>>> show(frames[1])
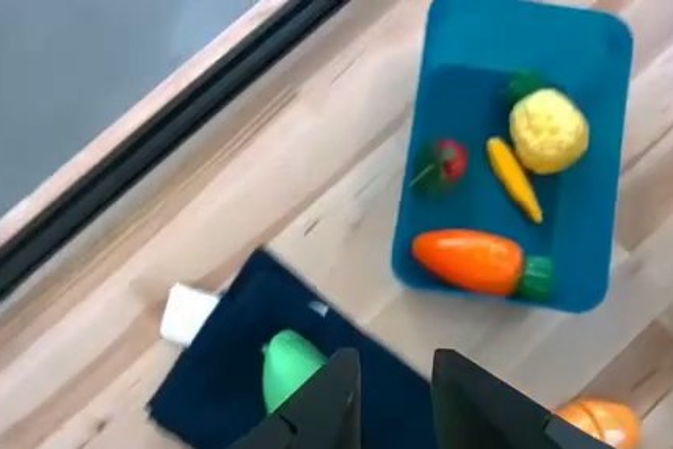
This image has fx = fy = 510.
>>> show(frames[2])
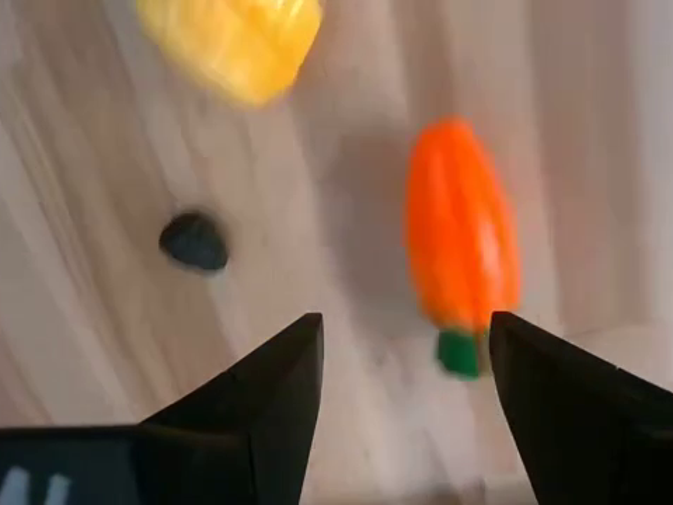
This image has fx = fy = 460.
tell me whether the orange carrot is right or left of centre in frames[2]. right
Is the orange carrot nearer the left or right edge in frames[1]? right
